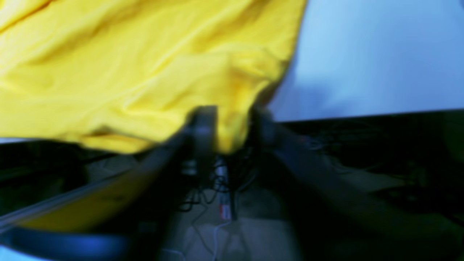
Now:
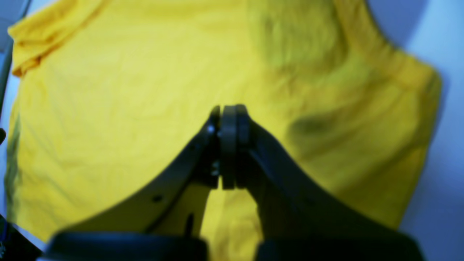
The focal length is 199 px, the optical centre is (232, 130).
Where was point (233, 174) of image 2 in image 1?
on the gripper
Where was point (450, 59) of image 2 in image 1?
out of view
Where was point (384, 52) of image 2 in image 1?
out of view
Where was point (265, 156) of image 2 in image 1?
on the gripper
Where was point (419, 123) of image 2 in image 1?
out of view
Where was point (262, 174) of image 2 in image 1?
on the gripper
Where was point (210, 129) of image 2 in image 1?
on the gripper
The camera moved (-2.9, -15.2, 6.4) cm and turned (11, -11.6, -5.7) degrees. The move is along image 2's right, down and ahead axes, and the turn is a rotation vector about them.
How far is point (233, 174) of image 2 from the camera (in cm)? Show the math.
In image 1: it moves with the camera, so can't triangulate
Estimated depth ≈ 9.4 cm
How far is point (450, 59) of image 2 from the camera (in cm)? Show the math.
In image 1: out of view, so can't triangulate
Estimated depth ≈ 12.0 cm
